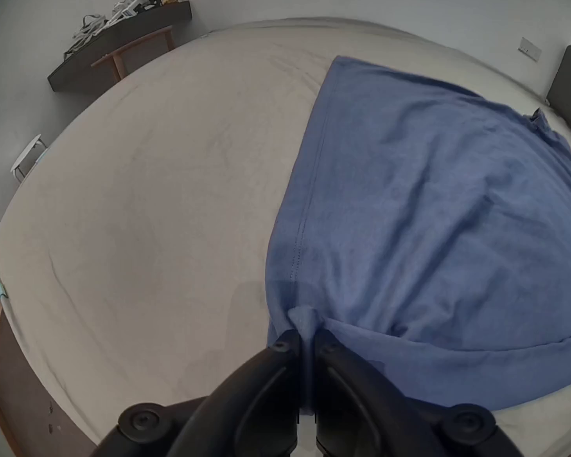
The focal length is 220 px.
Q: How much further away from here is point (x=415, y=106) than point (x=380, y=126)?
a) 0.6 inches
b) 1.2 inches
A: b
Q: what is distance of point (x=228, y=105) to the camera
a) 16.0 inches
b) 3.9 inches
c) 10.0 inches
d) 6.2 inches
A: c
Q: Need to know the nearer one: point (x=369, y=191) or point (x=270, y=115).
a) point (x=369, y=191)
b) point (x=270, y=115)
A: a
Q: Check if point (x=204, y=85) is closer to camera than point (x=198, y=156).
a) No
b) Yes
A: a
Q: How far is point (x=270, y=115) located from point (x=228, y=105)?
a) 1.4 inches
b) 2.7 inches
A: b
